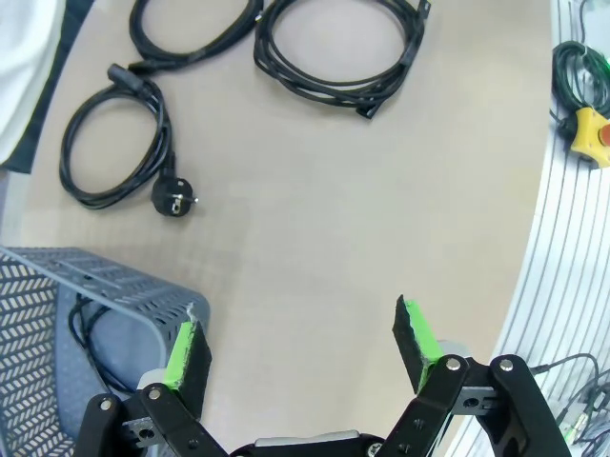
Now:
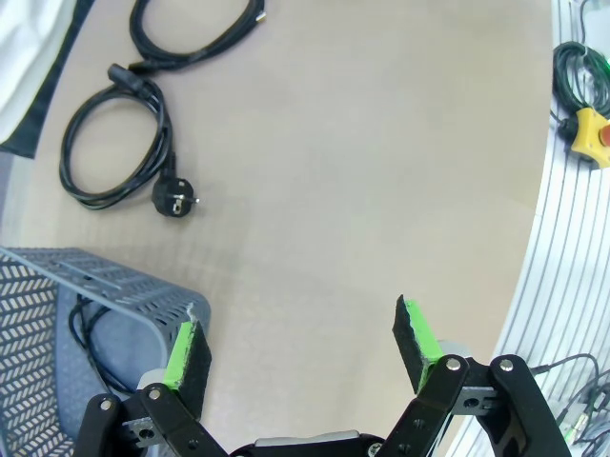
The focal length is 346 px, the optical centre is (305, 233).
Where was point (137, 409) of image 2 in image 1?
on the gripper
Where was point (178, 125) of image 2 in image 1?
[178, 125]
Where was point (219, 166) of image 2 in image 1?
[219, 165]
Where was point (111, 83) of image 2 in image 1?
[111, 83]
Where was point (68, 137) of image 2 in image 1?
[68, 137]
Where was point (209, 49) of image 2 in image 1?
[208, 49]
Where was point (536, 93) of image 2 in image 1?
[535, 93]
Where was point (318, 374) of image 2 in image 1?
[318, 373]
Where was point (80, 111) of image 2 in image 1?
[80, 111]
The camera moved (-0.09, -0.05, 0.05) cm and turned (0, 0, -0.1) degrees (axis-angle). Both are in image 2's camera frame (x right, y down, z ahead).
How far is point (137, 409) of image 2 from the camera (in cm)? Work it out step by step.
Match in image 1: it moves with the camera, so can't triangulate
Estimated depth ~ 8.6 cm
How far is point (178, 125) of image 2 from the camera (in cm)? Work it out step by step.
Match in image 1: (178, 125)
Lens distortion: too large to triangulate
Estimated depth ~ 33.2 cm
